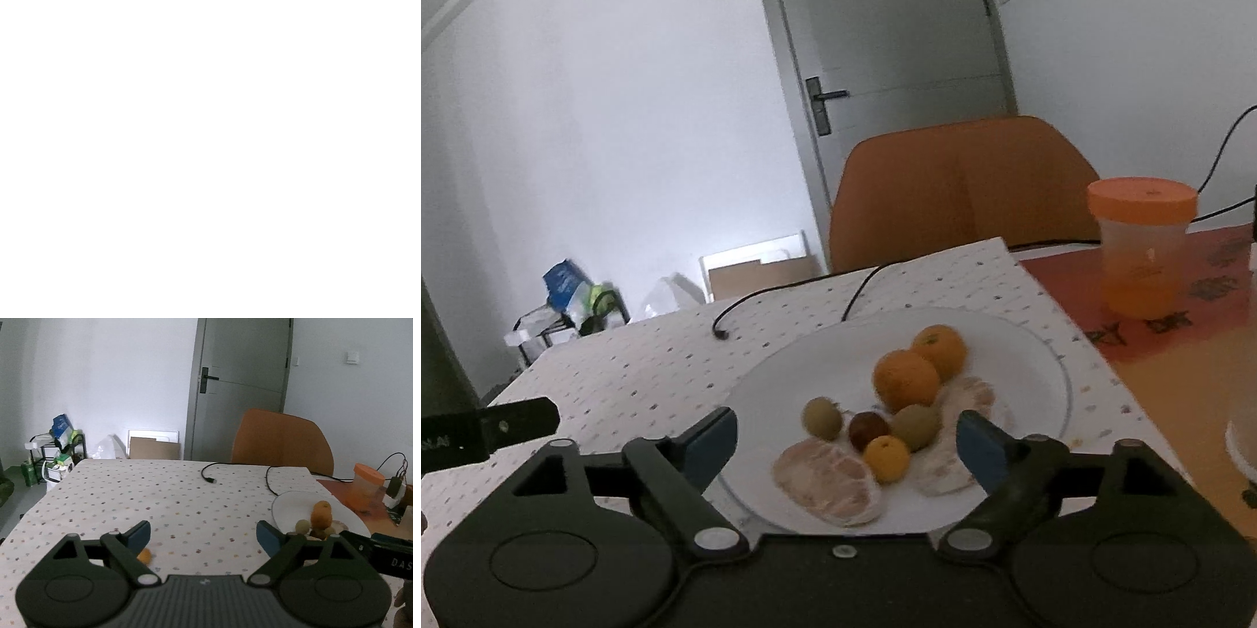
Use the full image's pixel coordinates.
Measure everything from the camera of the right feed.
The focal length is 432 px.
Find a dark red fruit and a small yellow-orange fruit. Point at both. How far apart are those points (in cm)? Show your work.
Dark red fruit: pixel (868, 429), depth ~ 23.4 cm
Small yellow-orange fruit: pixel (886, 458), depth ~ 20.8 cm
Offset across the image ~ 1.2 cm
Depth offset = 23.4 - 20.8 = 2.6 cm
Distance = sqrt(offset across the image**2 + depth offset**2) = sqrt(1.2**2 + 2.6**2) = 2.9 cm
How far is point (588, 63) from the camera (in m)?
1.395
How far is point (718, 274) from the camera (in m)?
1.723
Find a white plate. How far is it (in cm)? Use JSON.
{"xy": [1022, 357], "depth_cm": 24.9}
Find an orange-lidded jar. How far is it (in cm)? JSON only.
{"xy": [1141, 248], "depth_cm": 27.5}
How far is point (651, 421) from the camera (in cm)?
32.8
